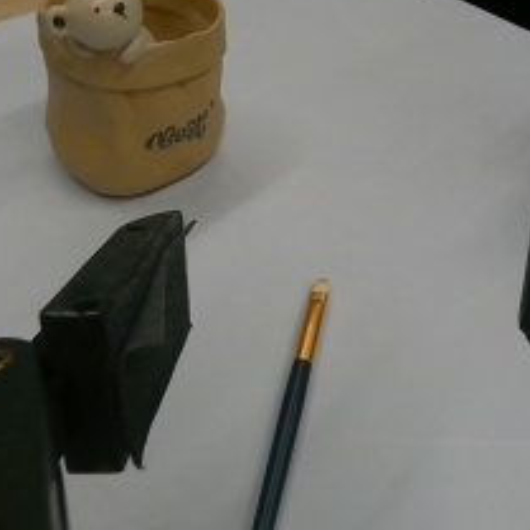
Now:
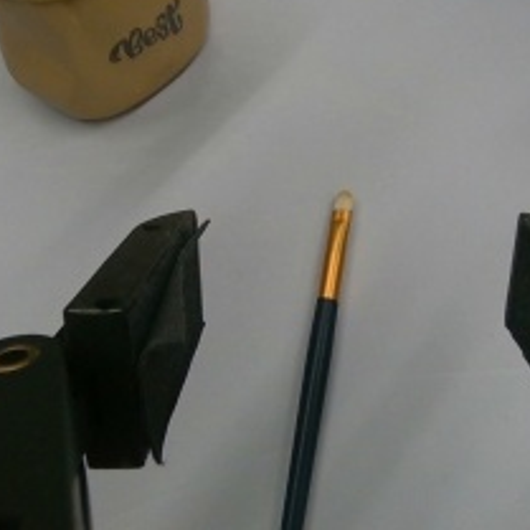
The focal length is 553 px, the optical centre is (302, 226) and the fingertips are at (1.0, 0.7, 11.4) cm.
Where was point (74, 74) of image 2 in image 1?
[113, 153]
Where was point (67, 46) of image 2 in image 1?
[115, 128]
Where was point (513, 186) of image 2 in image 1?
[463, 291]
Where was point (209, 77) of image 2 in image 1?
[214, 180]
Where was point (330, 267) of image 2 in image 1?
[307, 336]
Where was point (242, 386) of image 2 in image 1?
[218, 429]
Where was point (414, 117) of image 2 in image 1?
[382, 231]
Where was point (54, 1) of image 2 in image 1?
[119, 91]
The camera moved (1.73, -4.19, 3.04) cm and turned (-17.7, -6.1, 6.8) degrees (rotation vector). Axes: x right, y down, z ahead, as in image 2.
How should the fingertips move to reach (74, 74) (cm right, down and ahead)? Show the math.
In image 1: (113, 153)
Lens distortion: small
Without the rotation = (113, 153) rotated by (17.7, 6.1, -6.8) degrees = (146, -7)
Shift in y = -7 − 74 = -81 px
Pixels from centre = -7 − 226 = -233 px
Depth = (focal length × move down − pixels from centre × move ahead) / shift = (553 × (-4.19) − (-233) × 3.04) / (-81) = (-2317.07 − (-708.32)) / (-81) = -1608.75 / (-81) = 19.9 cm
Right of the camera = (x − centre x) × depth / focal length = (74 − 302) × 19.9 / 553 = -8.2 cm
Down from the camera = (y − centre y) × depth / focal length = (74 − 226) × 19.9 / 553 = -5.5 cm
Offset = (right, down, depth) − fingertips = (-8.2, -5.5, 19.9) − (1.0, 0.7, 11.4) = (-9.2, -6.2, 8.5) cm
Between the fingers? no
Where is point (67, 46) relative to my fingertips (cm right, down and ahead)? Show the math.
In image 1: (115, 128)
Lens distortion: small
Without the rotation = (115, 128) rotated by (17.7, 6.1, -6.8) degrees = (142, -36)
Shift in y = -36 − 46 = -82 px
Pixels from centre = -36 − 226 = -262 px
Depth = (focal length × move down − pixels from centre × move ahead) / shift = (553 × (-4.19) − (-262) × 3.04) / (-82) = (-2317.07 − (-796.48)) / (-82) = -1520.59 / (-82) = 18.5 cm
Right of the camera = (x − centre x) × depth / focal length = (67 − 302) × 18.5 / 553 = -7.9 cm
Down from the camera = (y − centre y) × depth / focal length = (46 − 226) × 18.5 / 553 = -6.0 cm
Offset = (right, down, depth) − fingertips = (-7.9, -6.0, 18.5) − (1.0, 0.7, 11.4) = (-8.9, -6.7, 7.1) cm
Between the fingers? no
